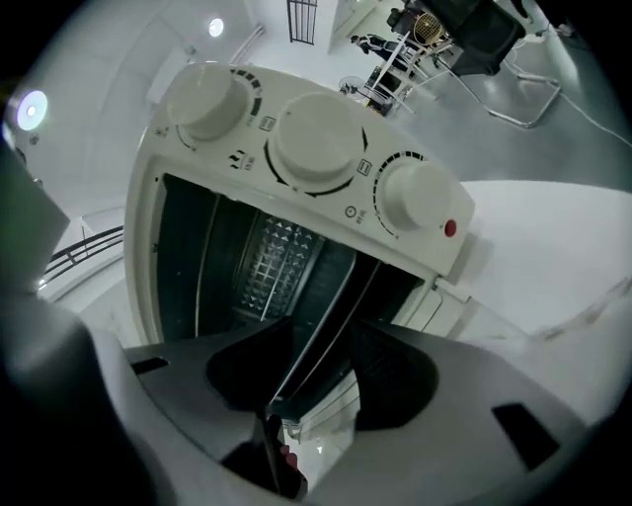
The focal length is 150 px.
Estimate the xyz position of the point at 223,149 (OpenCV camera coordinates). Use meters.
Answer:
(-0.048, -0.050, 0.060)

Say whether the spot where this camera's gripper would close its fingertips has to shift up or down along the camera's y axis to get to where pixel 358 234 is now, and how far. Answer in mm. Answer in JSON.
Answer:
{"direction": "up", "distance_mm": 61}

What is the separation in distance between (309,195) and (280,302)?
359mm

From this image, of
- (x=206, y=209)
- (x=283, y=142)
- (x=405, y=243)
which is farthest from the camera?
(x=206, y=209)

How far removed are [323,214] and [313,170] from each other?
2.3 centimetres

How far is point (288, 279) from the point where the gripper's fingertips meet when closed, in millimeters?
263

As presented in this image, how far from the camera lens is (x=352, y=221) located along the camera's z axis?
0.259 feet

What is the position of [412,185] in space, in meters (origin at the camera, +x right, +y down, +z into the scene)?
(0.045, -0.031, 0.063)

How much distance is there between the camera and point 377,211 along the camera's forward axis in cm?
7.9

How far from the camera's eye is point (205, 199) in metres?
0.116

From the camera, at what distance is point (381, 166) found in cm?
7.2

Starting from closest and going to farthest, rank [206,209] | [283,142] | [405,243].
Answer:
[283,142] → [405,243] → [206,209]

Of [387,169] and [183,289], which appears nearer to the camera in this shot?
[387,169]

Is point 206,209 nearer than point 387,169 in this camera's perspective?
No

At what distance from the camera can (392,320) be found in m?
0.126

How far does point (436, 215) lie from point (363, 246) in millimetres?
46

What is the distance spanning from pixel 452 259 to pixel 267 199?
140mm

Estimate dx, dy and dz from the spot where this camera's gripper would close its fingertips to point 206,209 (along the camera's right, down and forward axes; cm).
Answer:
(-9.9, -9.0, 1.4)

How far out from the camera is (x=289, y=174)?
6.8 cm

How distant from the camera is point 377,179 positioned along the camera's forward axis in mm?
74

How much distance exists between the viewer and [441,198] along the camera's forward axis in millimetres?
67

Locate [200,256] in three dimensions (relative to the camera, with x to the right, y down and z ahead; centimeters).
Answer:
(-12.5, 0.9, 13.4)

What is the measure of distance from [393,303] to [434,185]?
0.113m

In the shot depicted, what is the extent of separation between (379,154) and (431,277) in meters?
0.101

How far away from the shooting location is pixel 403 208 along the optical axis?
66 millimetres

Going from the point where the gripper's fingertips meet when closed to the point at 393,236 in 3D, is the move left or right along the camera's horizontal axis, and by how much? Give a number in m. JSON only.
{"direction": "right", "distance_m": 0.052}

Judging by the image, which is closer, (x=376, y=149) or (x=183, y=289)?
(x=376, y=149)
